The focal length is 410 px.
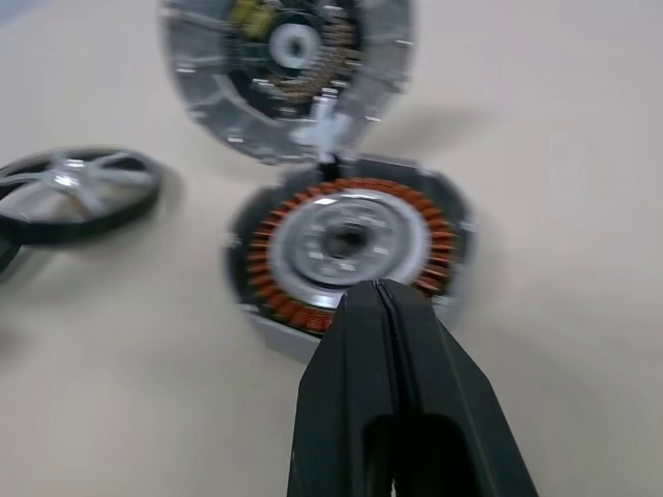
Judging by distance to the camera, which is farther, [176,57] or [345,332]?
[176,57]

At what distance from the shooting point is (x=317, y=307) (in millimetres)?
138

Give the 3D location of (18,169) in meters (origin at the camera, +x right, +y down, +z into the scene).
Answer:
(-0.164, -0.043, 0.215)

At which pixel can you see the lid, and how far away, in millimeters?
[285,74], 159 millimeters

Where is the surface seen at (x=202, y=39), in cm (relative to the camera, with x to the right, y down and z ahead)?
(-4.3, -7.3, 14.1)

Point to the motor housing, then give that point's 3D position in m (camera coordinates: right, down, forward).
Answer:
(348, 249), at (0.008, 0.000, 0.152)

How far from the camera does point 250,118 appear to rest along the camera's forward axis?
0.163 m

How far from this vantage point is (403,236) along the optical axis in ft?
0.493

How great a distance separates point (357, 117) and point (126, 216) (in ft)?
0.402

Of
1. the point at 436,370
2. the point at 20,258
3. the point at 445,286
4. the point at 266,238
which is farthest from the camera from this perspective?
the point at 20,258

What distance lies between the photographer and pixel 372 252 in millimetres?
148

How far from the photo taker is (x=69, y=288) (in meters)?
0.195

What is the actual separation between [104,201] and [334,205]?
0.129 metres

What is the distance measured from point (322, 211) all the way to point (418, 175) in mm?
42

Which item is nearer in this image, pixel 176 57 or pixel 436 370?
pixel 436 370

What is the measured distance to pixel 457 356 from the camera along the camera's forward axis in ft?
0.225

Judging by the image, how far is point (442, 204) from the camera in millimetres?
157

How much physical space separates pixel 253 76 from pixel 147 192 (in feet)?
0.303

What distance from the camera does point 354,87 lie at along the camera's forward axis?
0.546 ft
